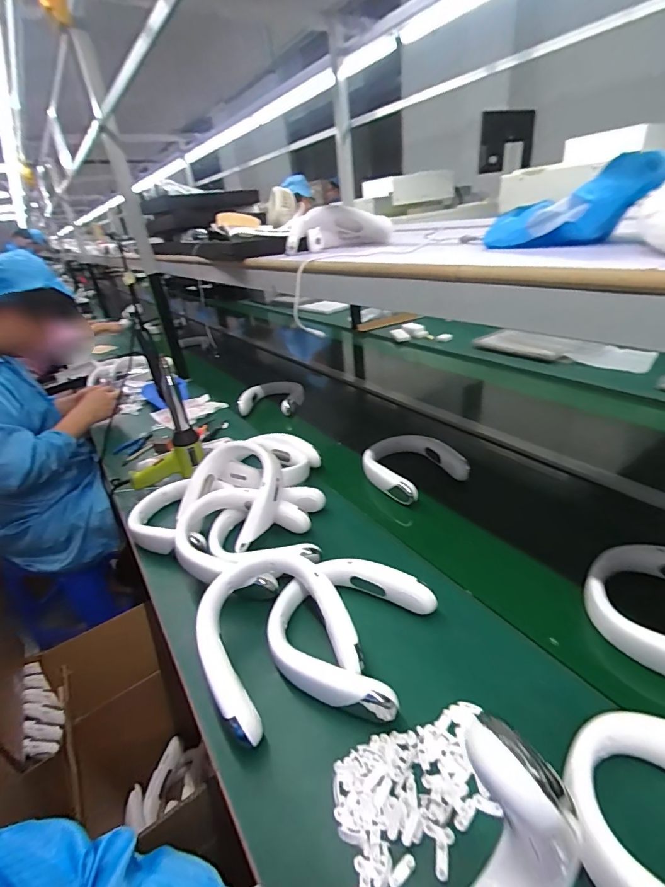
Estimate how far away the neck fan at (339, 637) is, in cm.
53.4
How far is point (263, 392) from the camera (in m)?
1.30
